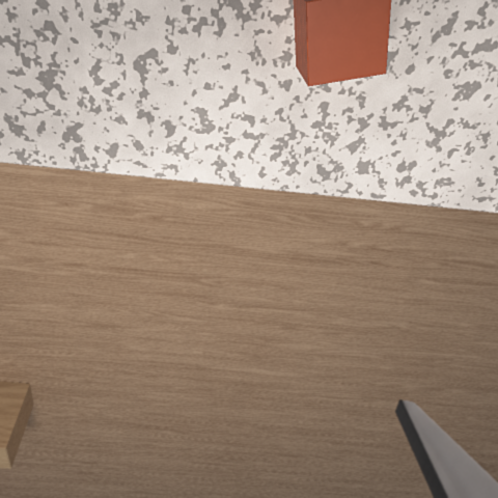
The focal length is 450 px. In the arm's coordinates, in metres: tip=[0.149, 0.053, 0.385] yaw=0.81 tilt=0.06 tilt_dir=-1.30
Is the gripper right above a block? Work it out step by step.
Block: pixel (340, 38)
Spot straight below the gripper: (200, 79)
Error right in the picture ≈ 0.087 m
Error up in the picture ≈ 0.040 m
Picture right, in the arm's axes = (cos(yaw), sin(yaw)) = (cos(0.81), sin(0.81)) = (0.689, 0.724)
Picture up, in the arm's axes = (-sin(yaw), cos(yaw)) = (-0.724, 0.689)
Move = error right × picture right + error up × picture up = 0.087 × (0.689, 0.724) + 0.040 × (-0.724, 0.689) = (0.031, 0.091) m
Target = tip + move = (0.149, 0.053) + (0.031, 0.091) = (0.180, 0.144) m
Distance to move = √(0.031² + 0.091²) = 0.096 m
Lined up (within 0.02 m)? 0.096 ≥ 0.02, so no
